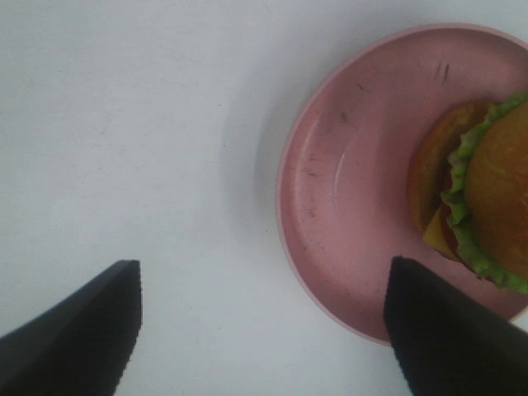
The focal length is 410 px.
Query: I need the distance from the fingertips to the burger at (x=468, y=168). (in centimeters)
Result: 16 cm
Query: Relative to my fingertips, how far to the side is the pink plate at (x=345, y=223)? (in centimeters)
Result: 6 cm right
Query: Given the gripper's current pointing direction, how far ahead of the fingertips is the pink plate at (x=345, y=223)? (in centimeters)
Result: 14 cm
